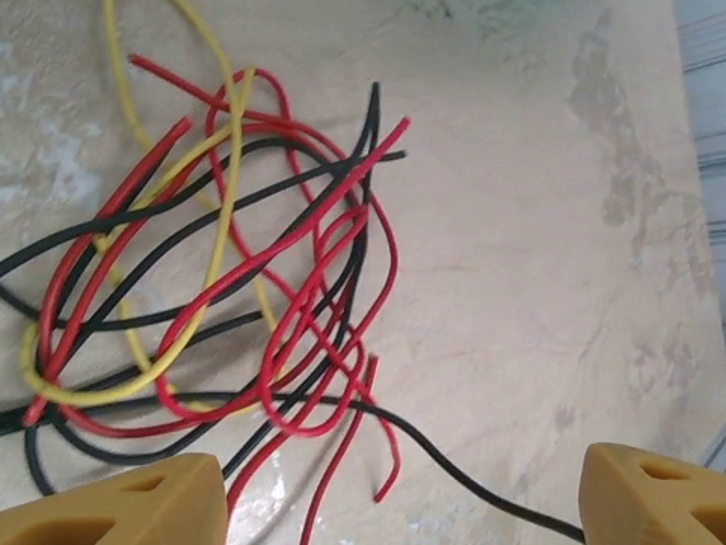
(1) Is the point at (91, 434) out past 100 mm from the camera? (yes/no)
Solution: Yes.
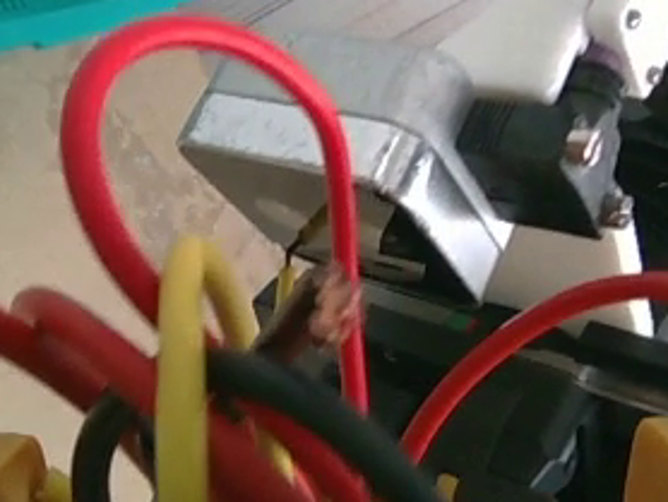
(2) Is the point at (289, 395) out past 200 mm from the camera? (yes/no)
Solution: No.
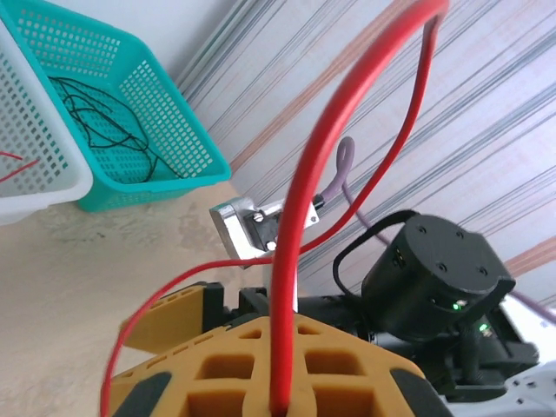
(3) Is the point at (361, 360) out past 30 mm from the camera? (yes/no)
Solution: Yes.
